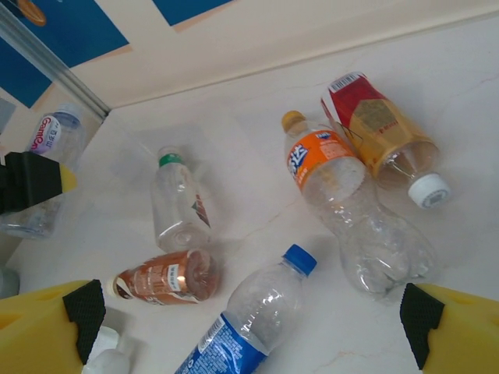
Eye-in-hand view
[request] Robot, how far are your fingertips from the blue-capped bottle at x=257, y=321, in millimetres? Leave out the unit.
[reply] 201
